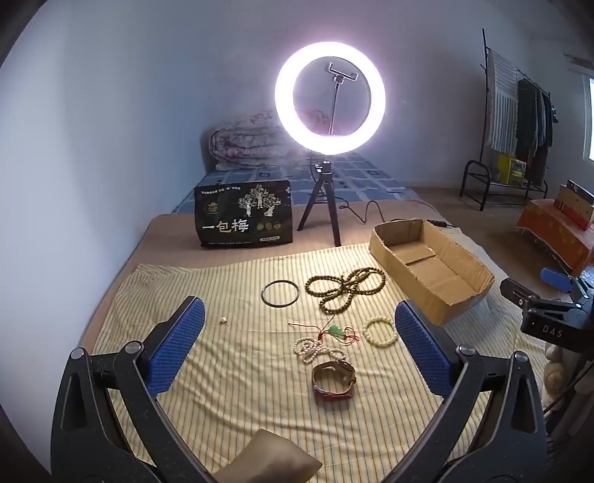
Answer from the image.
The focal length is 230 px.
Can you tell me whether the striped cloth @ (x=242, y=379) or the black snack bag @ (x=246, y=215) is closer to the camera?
striped cloth
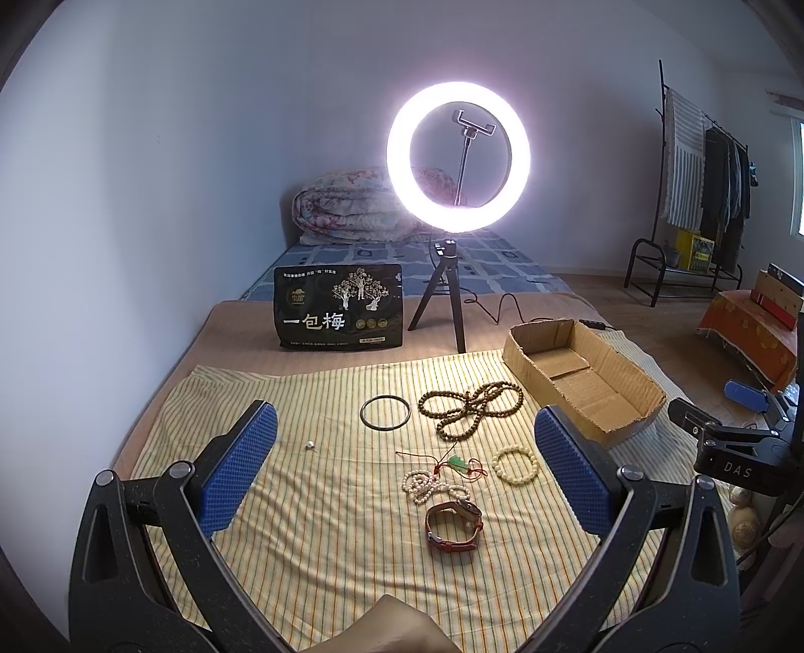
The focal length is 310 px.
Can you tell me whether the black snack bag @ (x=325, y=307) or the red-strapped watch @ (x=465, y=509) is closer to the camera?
red-strapped watch
